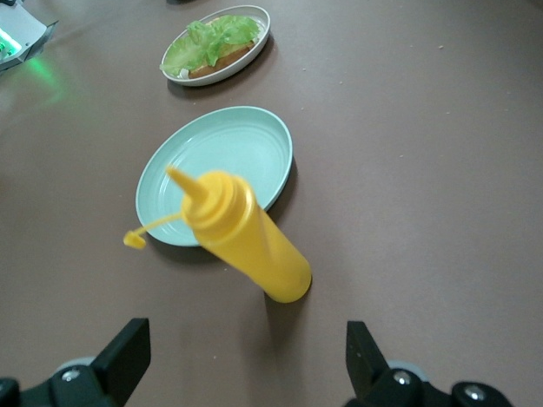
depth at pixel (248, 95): 19.1 inches
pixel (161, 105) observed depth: 21.8 inches
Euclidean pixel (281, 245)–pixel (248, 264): 1.0 inches
